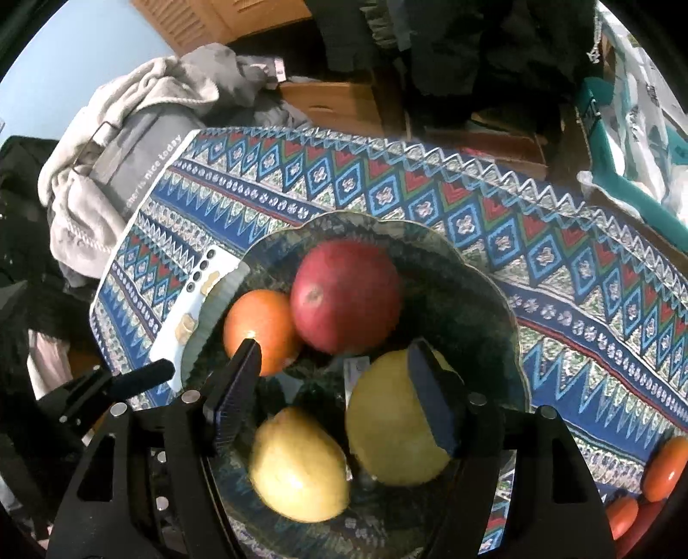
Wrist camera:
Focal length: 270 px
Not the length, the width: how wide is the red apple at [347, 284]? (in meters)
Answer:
about 0.066 metres
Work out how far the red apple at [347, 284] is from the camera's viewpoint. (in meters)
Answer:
about 0.144 metres
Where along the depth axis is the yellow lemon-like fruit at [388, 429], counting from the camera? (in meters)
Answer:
about 0.114 metres
